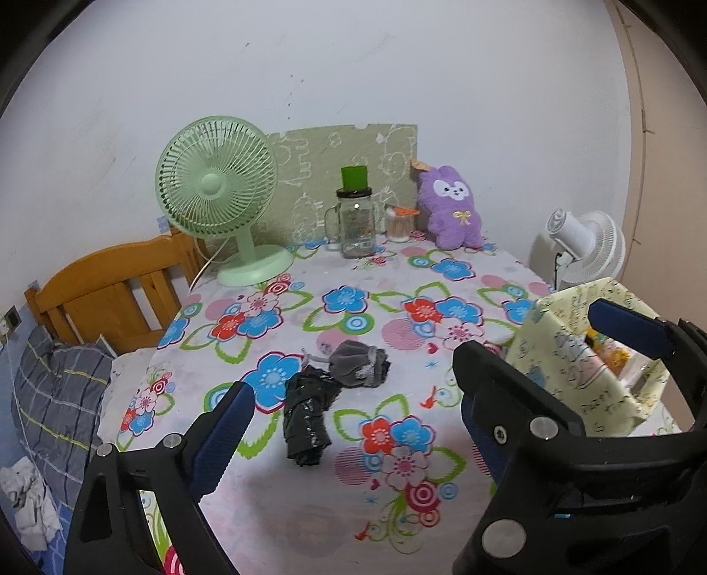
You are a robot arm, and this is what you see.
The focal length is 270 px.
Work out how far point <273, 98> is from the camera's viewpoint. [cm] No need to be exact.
Approximately 45 cm.
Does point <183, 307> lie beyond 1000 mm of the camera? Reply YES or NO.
NO
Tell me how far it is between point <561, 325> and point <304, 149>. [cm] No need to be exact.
Estimated: 59 cm.
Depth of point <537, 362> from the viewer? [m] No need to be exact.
Point <537, 362> sits about 0.22 m away.
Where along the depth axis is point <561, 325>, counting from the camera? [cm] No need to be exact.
Its depth is about 18 cm.
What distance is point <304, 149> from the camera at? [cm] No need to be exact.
Roughly 53 cm.
